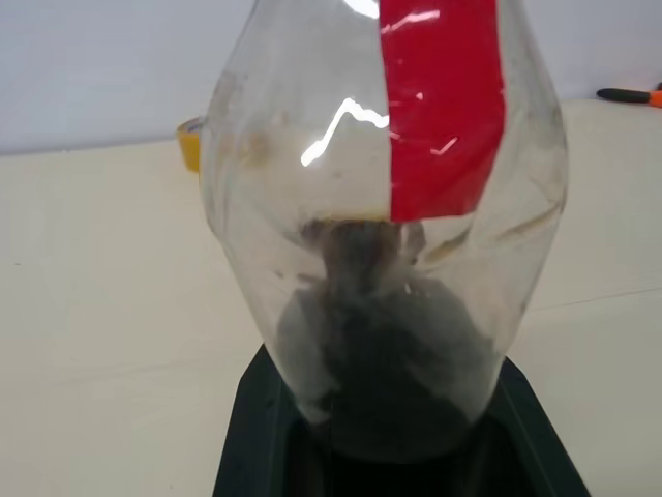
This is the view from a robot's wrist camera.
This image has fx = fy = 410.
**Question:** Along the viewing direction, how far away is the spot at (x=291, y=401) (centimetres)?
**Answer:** 6.5

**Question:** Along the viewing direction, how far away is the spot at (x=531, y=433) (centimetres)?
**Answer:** 6.2

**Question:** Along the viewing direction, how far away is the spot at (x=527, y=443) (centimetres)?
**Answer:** 6.1

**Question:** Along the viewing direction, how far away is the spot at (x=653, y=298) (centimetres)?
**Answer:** 20.2

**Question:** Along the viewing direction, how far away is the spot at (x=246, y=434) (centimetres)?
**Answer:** 6.0

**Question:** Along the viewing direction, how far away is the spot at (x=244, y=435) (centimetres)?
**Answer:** 5.9

